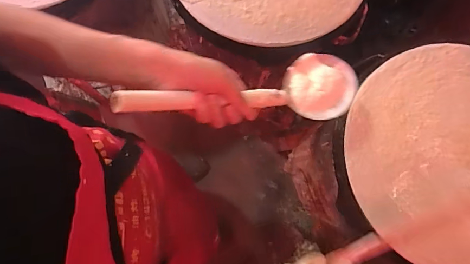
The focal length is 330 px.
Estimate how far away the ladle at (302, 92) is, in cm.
40.5
